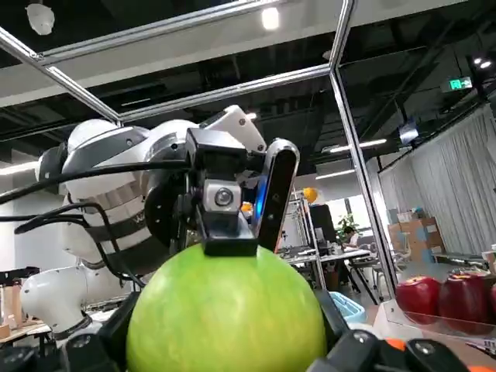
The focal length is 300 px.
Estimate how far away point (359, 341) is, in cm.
9.4
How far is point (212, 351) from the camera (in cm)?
9.2
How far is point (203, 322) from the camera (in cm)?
9.6
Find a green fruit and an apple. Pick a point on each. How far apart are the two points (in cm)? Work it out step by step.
Green fruit: pixel (229, 314), depth ~ 9.8 cm
Apple: pixel (417, 294), depth ~ 50.5 cm
Offset across the image ~ 32.4 cm
Depth offset = 50.5 - 9.8 = 40.7 cm
Distance = sqrt(offset across the image**2 + depth offset**2) = sqrt(32.4**2 + 40.7**2) = 52.0 cm
